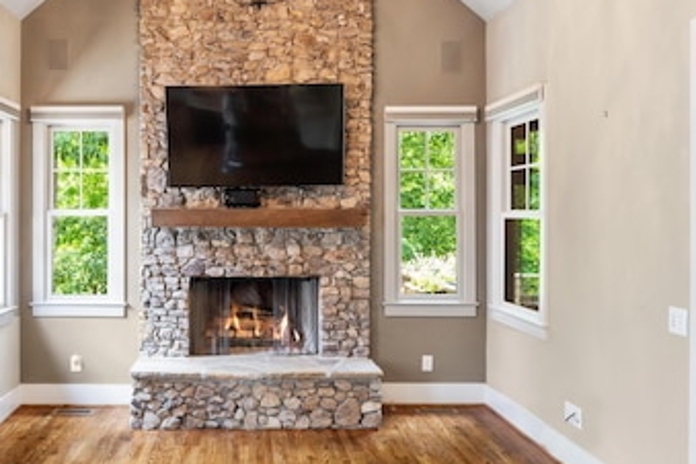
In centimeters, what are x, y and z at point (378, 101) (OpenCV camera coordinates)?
(23, -103, 592)

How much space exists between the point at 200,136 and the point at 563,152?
8.35ft

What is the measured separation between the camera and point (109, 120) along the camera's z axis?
18.4 feet

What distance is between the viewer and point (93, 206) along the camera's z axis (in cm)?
568

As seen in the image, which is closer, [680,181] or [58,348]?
[680,181]

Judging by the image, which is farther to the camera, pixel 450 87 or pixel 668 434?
pixel 450 87

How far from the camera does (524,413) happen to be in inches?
209

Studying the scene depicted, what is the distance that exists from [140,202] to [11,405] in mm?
1821

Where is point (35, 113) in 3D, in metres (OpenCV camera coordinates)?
(-2.43, -0.92, 5.47)

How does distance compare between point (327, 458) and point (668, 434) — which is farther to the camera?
point (327, 458)

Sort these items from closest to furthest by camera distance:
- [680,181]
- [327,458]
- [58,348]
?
[680,181], [327,458], [58,348]

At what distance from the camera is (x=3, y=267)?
5294 mm

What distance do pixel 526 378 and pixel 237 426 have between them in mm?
2021

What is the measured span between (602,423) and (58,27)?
15.2 feet

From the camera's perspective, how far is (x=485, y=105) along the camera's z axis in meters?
6.01

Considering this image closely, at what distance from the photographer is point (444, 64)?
5996 millimetres

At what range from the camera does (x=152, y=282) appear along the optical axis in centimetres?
554

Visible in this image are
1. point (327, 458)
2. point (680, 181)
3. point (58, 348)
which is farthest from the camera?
point (58, 348)

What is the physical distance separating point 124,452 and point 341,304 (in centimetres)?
201

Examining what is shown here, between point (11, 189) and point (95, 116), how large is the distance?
859 mm

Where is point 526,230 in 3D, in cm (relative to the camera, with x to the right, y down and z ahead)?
(126, -1, 557)

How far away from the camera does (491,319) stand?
19.6 ft

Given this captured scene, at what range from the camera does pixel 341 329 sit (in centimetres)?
577
